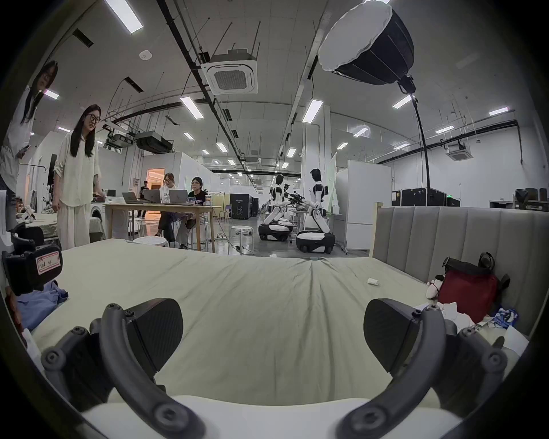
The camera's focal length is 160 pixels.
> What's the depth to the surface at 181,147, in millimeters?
7694 millimeters
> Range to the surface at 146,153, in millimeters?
5918 millimeters
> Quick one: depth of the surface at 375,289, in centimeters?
52 centimeters
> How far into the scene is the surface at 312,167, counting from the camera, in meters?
5.74 meters
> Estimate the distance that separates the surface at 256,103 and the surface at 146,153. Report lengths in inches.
226 inches
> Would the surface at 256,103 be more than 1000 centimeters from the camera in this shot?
nope
